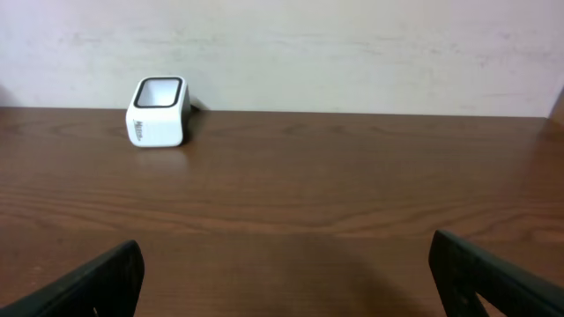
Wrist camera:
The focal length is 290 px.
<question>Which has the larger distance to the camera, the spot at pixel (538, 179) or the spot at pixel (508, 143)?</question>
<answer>spot at pixel (508, 143)</answer>
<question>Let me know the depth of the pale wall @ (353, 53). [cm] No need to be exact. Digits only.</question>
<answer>54</answer>
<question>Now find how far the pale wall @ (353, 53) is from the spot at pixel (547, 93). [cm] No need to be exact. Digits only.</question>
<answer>41</answer>
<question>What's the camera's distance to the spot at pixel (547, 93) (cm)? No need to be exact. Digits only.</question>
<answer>57</answer>
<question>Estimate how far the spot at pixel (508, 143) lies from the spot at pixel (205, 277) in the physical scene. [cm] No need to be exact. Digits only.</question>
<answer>56</answer>
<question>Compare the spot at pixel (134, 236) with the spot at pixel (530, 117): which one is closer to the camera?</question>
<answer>spot at pixel (134, 236)</answer>
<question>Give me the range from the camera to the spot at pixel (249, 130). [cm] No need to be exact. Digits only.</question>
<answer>54</answer>
